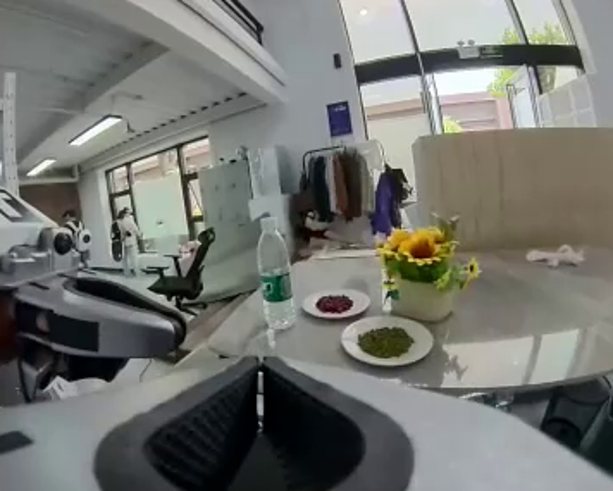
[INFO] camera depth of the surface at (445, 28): 2.83 meters
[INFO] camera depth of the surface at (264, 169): 3.35 meters
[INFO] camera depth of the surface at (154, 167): 4.55 meters
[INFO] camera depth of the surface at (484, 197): 0.90 meters
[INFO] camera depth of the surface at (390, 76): 3.19 meters
